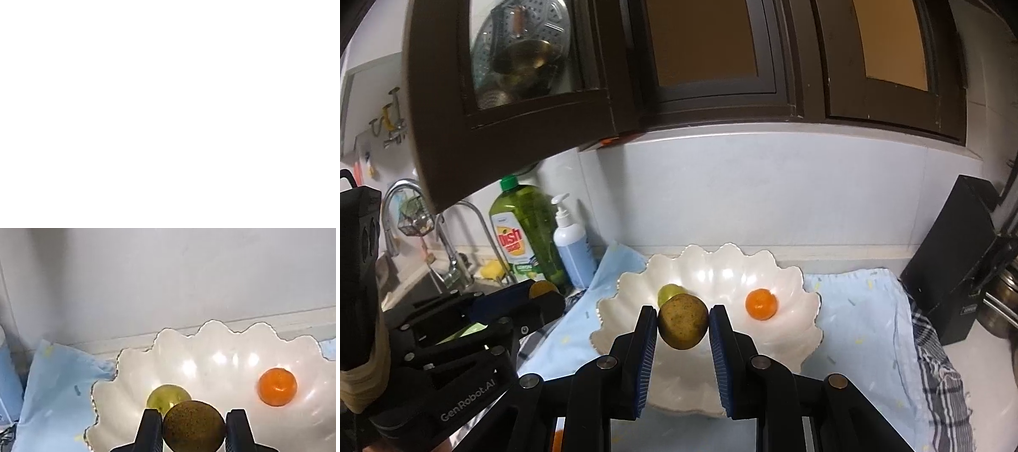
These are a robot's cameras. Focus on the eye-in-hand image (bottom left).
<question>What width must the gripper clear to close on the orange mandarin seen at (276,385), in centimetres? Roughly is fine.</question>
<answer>5</answer>
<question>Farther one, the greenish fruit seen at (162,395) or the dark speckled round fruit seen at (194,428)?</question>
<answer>greenish fruit</answer>
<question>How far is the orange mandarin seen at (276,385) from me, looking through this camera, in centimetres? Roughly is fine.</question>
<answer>37</answer>
